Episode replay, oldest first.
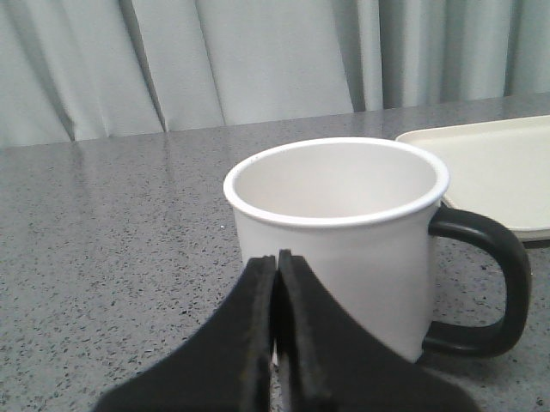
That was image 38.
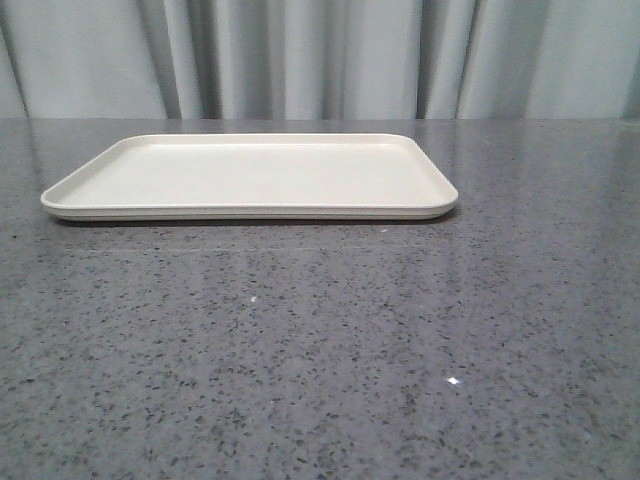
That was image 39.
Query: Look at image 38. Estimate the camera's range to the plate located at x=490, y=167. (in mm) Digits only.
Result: 372
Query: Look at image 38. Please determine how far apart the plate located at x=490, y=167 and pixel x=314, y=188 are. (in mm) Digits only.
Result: 220
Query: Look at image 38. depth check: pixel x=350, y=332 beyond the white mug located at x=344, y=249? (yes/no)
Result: no
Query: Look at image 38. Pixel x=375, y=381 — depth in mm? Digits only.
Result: 60
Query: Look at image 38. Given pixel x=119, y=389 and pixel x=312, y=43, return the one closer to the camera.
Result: pixel x=119, y=389
